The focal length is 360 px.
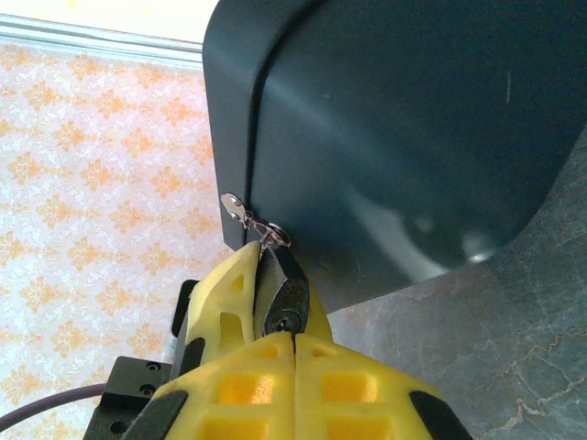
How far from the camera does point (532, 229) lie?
0.153m

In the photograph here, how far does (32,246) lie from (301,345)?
0.697m

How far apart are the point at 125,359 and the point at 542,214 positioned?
0.193 metres

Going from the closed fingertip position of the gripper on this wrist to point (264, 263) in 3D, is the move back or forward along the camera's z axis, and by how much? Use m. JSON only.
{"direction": "forward", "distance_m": 0.030}

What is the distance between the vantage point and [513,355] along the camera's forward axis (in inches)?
6.24

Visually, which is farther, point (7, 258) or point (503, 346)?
point (7, 258)

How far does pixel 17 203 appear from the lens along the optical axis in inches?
24.38

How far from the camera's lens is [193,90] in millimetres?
707

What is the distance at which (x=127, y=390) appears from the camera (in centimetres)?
14.7

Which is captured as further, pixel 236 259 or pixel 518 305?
pixel 518 305

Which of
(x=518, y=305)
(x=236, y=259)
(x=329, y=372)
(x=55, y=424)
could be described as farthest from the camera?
(x=55, y=424)

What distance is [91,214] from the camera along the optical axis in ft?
2.081

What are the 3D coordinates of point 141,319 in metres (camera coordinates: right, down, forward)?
(-0.268, 0.177, 0.614)

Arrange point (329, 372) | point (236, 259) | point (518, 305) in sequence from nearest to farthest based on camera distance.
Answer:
point (329, 372) → point (236, 259) → point (518, 305)

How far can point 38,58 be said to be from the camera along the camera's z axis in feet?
2.206

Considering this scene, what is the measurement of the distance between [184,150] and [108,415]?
596mm

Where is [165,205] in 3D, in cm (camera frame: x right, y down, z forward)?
(-24.2, -2.1, 65.7)

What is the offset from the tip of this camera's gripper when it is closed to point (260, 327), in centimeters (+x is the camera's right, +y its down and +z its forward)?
(-1.2, -0.1, 1.6)

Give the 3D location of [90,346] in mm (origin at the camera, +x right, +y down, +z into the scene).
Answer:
(-346, 218, 594)

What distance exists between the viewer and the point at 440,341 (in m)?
0.217

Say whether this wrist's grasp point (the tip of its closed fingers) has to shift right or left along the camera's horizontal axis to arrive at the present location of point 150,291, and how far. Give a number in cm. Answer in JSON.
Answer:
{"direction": "left", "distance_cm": 25.7}

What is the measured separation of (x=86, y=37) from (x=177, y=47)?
166 millimetres

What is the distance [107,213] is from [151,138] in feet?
0.523

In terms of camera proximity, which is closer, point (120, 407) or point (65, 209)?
point (120, 407)

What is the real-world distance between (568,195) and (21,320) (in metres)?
0.740

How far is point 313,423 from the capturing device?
56 millimetres

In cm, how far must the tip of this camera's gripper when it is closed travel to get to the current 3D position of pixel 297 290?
1.8
